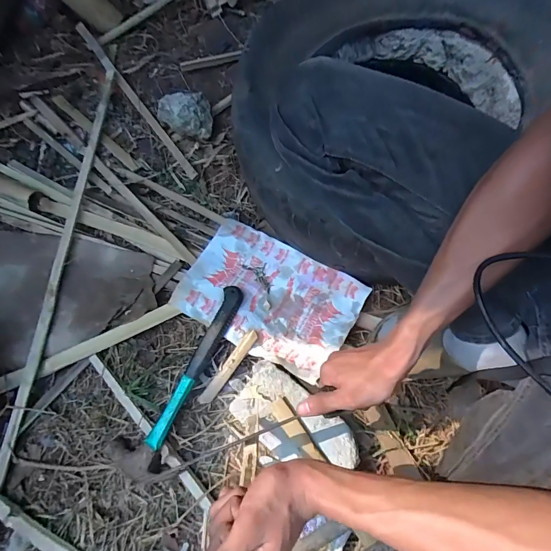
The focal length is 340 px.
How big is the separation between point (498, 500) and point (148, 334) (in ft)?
1.827

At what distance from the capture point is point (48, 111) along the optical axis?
773 millimetres

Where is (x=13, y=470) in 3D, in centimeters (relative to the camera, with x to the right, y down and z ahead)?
(-42.4, 31.6, 55.8)

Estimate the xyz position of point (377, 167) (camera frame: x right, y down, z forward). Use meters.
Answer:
(0.105, -0.111, 0.355)

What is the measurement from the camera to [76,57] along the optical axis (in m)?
0.828

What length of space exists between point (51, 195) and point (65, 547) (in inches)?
24.45

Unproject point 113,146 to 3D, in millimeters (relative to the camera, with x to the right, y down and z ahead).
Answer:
(-355, -283, 754)

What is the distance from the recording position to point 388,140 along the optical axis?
0.342 metres

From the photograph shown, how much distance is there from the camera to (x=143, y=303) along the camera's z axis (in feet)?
2.104

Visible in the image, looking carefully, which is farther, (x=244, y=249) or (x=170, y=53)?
(x=170, y=53)

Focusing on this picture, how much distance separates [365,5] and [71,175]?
686 millimetres

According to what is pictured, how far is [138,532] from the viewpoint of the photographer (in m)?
0.511

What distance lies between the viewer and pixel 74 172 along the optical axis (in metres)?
0.740

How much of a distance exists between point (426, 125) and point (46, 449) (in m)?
0.722

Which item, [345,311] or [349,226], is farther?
[345,311]

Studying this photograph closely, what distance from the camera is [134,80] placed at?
79.6 centimetres

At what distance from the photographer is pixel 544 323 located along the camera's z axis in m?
0.385

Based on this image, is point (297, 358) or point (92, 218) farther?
point (92, 218)

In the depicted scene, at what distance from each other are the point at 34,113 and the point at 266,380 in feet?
2.556

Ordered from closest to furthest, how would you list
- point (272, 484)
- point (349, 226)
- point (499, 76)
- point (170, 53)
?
point (272, 484) < point (349, 226) < point (499, 76) < point (170, 53)

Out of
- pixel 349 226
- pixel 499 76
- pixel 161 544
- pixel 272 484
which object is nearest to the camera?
pixel 272 484

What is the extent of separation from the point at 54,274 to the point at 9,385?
20.7cm

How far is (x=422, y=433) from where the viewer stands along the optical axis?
53.7 centimetres
